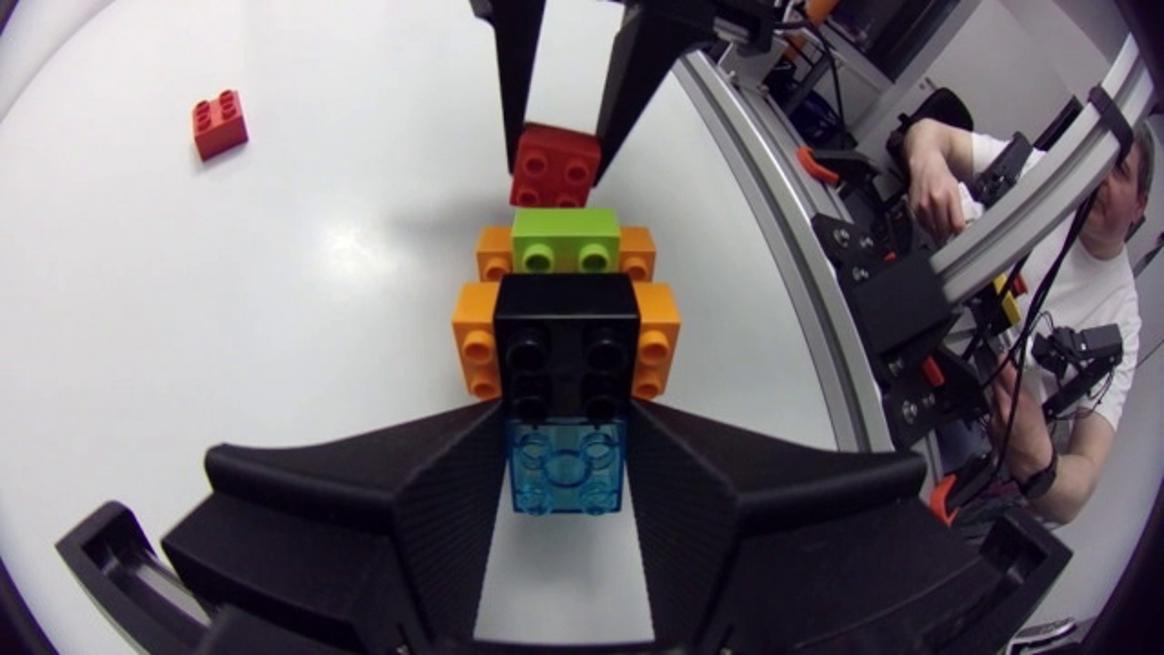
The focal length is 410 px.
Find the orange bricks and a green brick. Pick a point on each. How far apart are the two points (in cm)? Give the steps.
Orange bricks: at (477, 337), depth ≈ 10.4 cm
Green brick: at (566, 231), depth ≈ 12.2 cm
Gap across the image ≈ 3.7 cm
Depth gap = 12.2 - 10.4 = 1.8 cm
Total distance = √(gap across the image² + depth gap²) = √(3.7² + 1.8²) = 4.1 cm
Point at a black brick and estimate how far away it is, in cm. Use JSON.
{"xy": [566, 346], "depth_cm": 9.9}
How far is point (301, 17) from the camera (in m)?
0.240
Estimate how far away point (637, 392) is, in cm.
10.7
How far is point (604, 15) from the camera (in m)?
0.395
